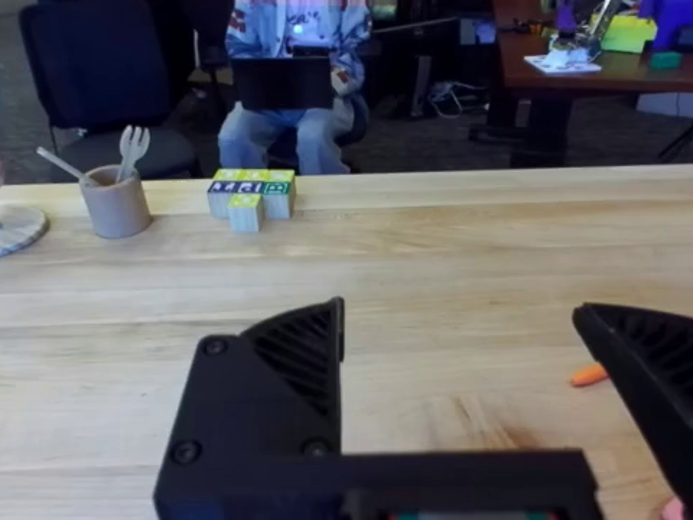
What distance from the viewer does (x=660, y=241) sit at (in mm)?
495

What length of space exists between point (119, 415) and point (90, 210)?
240 mm

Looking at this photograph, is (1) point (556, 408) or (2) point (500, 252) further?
(2) point (500, 252)

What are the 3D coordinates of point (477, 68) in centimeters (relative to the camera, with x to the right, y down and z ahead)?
(65.6, -96.0, 265.2)

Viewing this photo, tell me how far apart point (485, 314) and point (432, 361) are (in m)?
0.069

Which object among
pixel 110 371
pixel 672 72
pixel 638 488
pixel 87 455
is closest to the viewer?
pixel 638 488

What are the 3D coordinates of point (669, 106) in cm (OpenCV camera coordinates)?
(172.5, -82.2, 281.8)

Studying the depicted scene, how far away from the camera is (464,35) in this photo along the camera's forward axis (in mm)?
2536

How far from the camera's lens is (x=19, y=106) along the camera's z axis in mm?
2742

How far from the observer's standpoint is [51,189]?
1.946 ft

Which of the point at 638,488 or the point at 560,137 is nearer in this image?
the point at 638,488

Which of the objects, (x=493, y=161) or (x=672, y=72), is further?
(x=493, y=161)

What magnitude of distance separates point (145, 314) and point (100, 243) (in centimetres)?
12.6

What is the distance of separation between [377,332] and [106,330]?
0.706 feet

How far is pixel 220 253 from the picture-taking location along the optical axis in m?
0.494

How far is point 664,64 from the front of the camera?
130.3 cm

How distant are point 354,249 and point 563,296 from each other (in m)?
0.187

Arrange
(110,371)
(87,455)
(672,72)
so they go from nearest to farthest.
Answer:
(87,455) → (110,371) → (672,72)

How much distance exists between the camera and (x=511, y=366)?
0.379 m

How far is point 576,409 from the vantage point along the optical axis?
1.144 ft

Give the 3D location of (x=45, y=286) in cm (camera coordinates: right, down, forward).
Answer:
(-26.4, 2.3, 46.1)

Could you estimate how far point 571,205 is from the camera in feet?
1.790

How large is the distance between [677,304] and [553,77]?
966 millimetres
